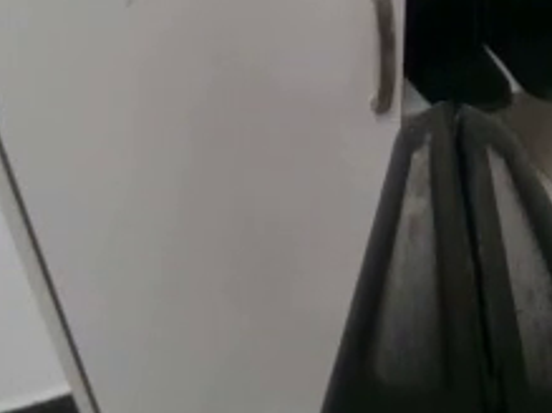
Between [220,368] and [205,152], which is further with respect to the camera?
[220,368]

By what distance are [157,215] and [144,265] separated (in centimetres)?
4.8

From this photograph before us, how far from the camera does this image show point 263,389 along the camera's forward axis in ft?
2.556

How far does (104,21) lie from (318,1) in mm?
132

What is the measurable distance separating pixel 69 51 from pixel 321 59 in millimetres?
160

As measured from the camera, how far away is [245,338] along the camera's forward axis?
28.50 inches

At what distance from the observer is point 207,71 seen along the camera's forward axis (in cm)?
53.9

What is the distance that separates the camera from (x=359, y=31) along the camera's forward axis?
1.807ft

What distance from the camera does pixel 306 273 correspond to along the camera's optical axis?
69.0 centimetres

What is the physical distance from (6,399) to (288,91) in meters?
0.754

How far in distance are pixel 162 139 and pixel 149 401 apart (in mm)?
275

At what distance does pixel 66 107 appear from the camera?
527 mm

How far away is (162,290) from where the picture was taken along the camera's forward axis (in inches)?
25.72

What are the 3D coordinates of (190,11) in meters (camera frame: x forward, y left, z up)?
(0.510, 0.051, 0.119)

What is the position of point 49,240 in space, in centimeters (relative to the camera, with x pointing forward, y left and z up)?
(59.0, 15.2, -2.2)

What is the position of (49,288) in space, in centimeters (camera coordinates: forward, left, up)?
(61.2, 15.7, -5.7)

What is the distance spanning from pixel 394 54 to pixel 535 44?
10.26 inches

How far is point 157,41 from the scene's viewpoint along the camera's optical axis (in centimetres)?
51.6

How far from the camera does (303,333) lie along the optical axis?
2.435 feet
